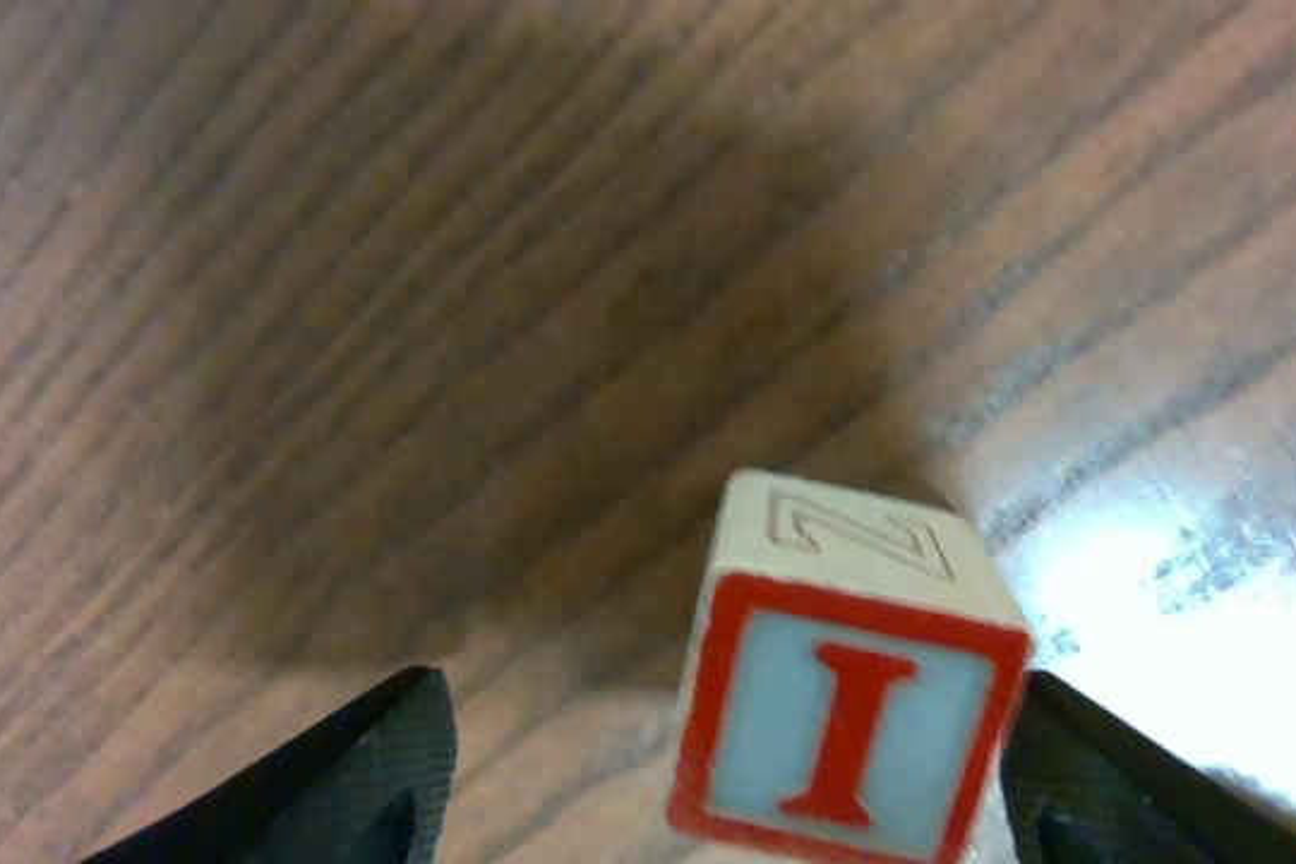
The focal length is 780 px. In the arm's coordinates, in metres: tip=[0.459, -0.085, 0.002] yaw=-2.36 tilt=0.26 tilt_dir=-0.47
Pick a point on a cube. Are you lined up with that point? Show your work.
Cube: pixel (862, 632)
Going straight down, the gripper lands at: (713, 707)
Error right in the picture: about 0.015 m
Error up in the picture: about 0.022 m
Picture right, in the arm's axes = (cos(yaw), sin(yaw)) = (cos(-2.36), sin(-2.36)) = (-0.710, -0.704)
Picture up, in the arm's axes = (-sin(yaw), cos(yaw)) = (0.704, -0.710)
Move = error right * picture right + error up * picture up = 0.015 * (-0.710, -0.704) + 0.022 * (0.704, -0.710) = (0.005, -0.026) m
New position = tip + move = (0.459, -0.085) + (0.005, -0.026) = (0.464, -0.111) m
Distance to move = sqrt(0.005^2 + (-0.026)^2) = 0.026 m
Lined up (within 0.02 m)? 0.026 >= 0.02, so no
